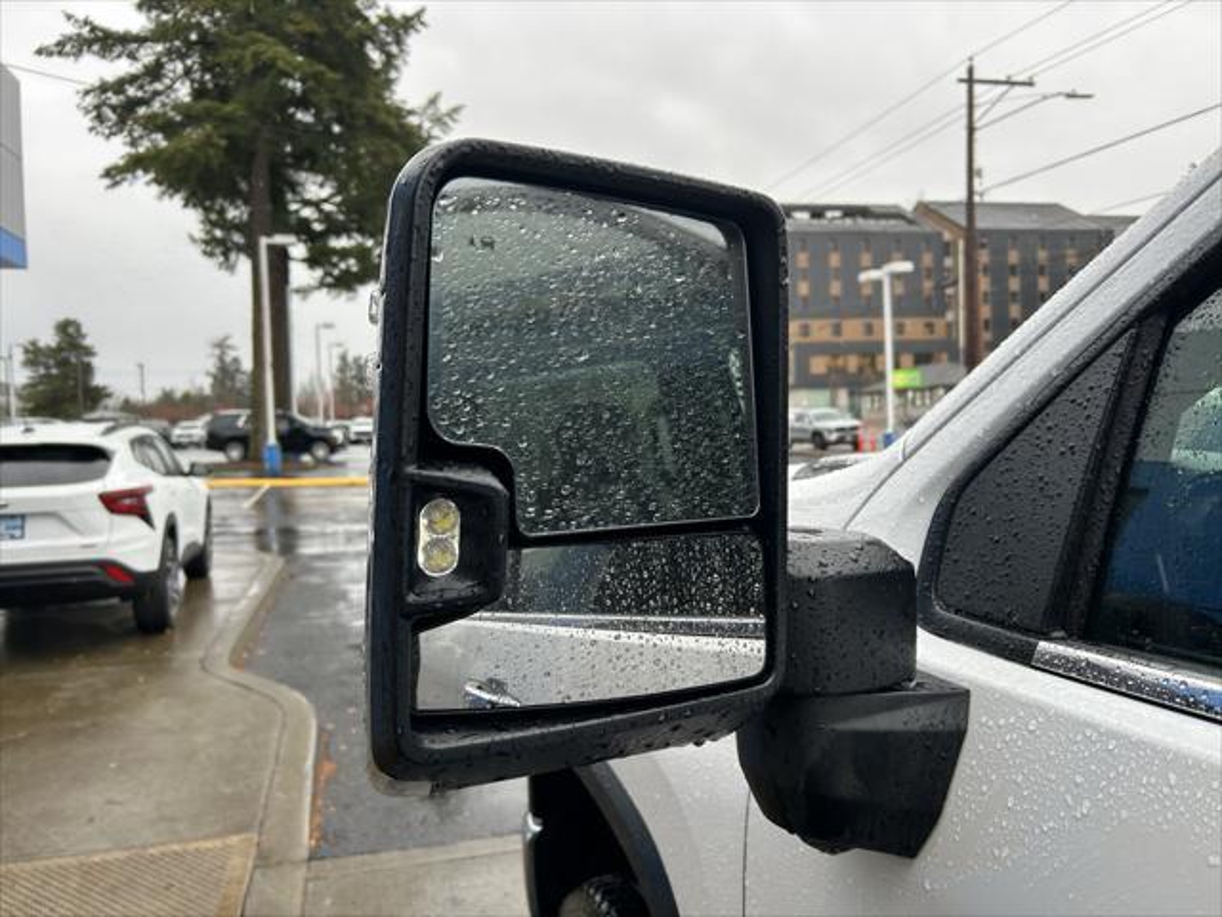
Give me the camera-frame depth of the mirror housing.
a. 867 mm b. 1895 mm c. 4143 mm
a
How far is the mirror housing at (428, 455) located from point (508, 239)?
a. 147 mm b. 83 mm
a
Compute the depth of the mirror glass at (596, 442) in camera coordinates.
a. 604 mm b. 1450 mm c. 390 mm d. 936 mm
d
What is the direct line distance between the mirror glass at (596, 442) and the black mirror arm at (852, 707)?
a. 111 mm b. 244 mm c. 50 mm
b
